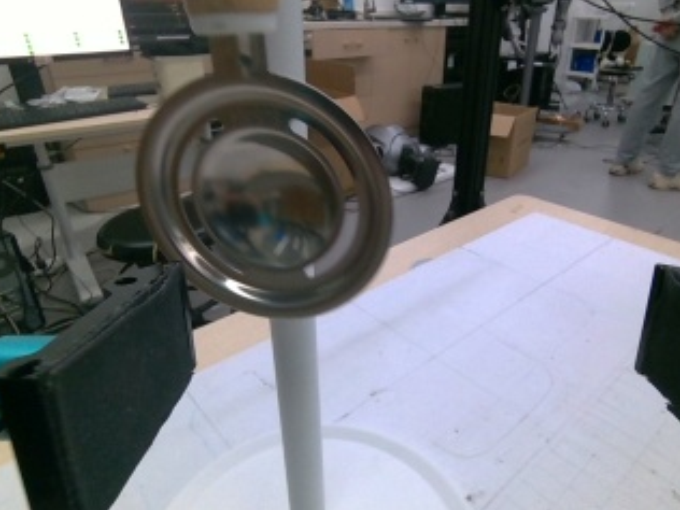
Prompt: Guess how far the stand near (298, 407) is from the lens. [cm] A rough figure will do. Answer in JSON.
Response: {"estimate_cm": 20}

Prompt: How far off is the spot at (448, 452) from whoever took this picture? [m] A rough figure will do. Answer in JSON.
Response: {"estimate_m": 0.35}

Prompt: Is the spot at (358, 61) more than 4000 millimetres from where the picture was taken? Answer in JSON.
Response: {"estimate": false}

